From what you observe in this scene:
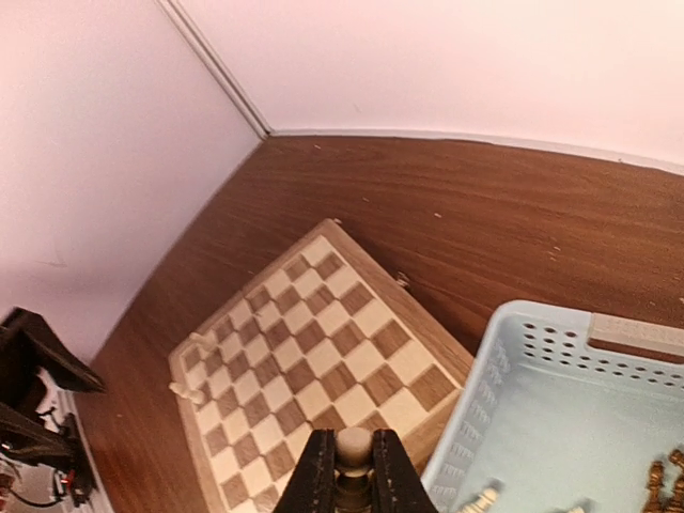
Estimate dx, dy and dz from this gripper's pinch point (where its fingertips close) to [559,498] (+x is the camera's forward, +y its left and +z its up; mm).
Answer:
(96, -151, -122)

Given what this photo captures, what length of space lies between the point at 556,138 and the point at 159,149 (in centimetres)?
70.8

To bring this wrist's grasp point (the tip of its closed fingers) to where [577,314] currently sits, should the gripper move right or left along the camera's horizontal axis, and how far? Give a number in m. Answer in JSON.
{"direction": "right", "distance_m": 0.143}

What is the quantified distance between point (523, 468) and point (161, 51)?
85.8cm

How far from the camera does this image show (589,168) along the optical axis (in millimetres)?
346

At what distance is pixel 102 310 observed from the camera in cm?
62.8

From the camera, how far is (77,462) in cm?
40.9

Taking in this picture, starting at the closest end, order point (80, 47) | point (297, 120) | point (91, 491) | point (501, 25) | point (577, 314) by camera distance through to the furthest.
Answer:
point (577, 314) → point (501, 25) → point (91, 491) → point (80, 47) → point (297, 120)

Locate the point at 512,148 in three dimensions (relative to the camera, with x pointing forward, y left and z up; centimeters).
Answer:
(42.0, -21.2, 13.5)

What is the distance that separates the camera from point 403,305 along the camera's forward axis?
1.083 ft

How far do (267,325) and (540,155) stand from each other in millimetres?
381

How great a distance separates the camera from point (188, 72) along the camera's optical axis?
65.5 cm

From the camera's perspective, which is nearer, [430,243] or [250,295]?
[430,243]

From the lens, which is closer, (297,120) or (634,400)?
(634,400)

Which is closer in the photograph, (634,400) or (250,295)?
(634,400)

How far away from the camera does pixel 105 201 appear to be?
1.955ft

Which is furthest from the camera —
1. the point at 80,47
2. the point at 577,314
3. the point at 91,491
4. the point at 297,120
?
the point at 297,120

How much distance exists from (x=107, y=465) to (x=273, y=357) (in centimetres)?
35.3

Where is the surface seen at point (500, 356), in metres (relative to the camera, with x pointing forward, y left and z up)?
(0.231, -0.107, -0.072)

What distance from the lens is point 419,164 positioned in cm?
47.8

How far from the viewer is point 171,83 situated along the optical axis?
63.6 centimetres

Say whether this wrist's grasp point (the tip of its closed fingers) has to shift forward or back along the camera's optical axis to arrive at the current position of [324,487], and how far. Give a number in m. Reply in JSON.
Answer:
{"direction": "back", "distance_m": 0.026}

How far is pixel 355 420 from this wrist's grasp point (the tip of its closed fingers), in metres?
0.20

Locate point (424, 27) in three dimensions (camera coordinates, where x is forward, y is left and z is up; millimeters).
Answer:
(380, -95, 278)

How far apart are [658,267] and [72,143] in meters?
0.87

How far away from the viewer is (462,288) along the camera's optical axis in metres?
0.34

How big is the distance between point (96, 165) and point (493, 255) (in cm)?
68.5
